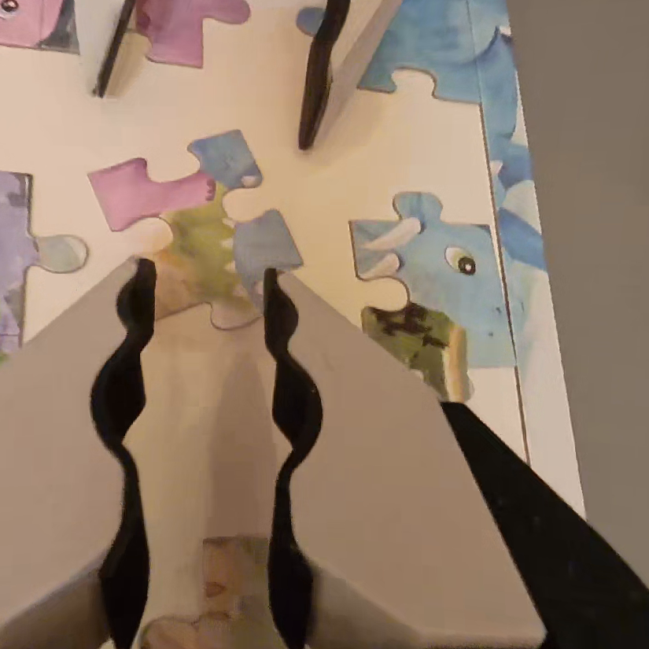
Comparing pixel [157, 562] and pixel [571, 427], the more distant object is pixel [571, 427].
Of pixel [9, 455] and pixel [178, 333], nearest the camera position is pixel [9, 455].
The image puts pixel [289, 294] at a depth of 4.9 in.
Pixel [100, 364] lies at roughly 3.8 in from the camera.
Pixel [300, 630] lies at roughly 3.0 in from the camera.
